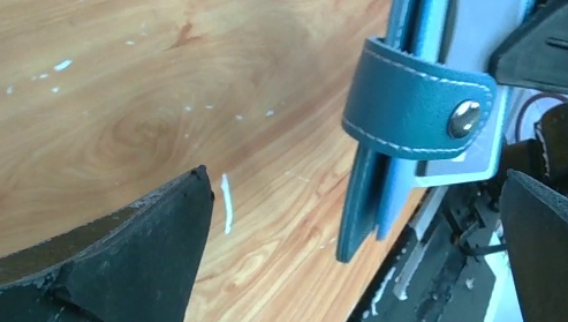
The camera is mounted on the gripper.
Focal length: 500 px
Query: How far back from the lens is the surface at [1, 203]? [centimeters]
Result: approx. 21.5 cm
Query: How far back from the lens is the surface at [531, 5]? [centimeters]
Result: approx. 21.8 cm
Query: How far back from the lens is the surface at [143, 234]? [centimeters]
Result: approx. 10.7 cm
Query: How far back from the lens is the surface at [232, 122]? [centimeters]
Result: approx. 30.4 cm
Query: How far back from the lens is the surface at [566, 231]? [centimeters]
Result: approx. 9.6 cm
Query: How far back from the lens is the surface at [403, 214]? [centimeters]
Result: approx. 40.4 cm
